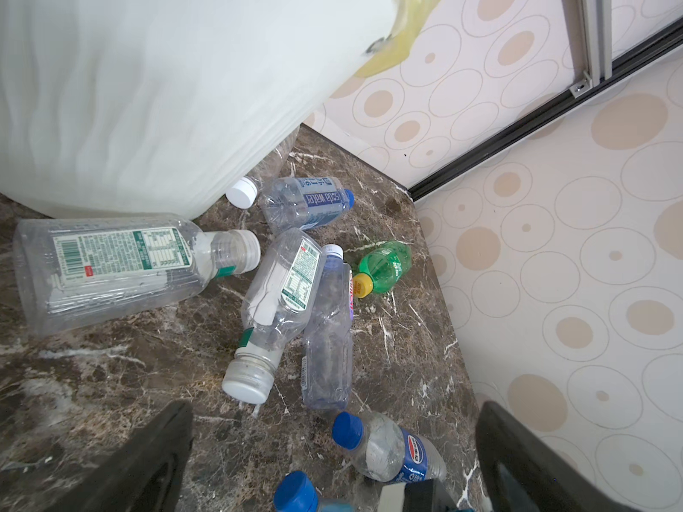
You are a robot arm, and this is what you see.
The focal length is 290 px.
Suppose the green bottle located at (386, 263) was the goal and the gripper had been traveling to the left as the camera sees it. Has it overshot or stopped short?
overshot

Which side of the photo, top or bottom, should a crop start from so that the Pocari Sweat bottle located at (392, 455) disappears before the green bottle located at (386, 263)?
bottom

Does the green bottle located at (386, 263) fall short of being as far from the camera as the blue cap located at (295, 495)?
no

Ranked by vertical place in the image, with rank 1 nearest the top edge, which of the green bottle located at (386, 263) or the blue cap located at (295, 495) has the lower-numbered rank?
the green bottle

